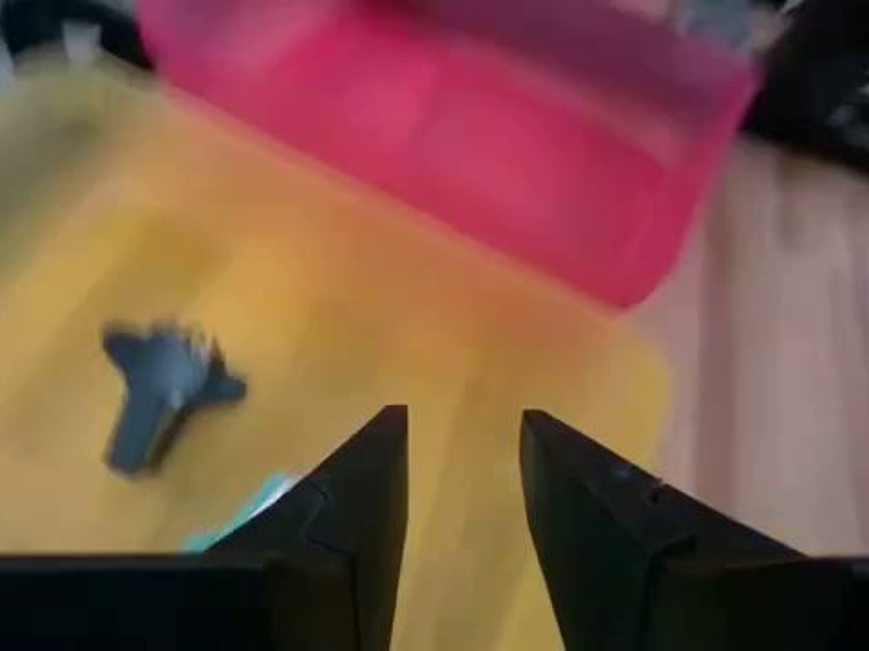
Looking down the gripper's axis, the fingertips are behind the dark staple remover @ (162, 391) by 2.7 inches.
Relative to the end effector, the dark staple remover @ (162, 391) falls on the left.
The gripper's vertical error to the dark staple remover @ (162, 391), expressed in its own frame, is 1.0 inches down.
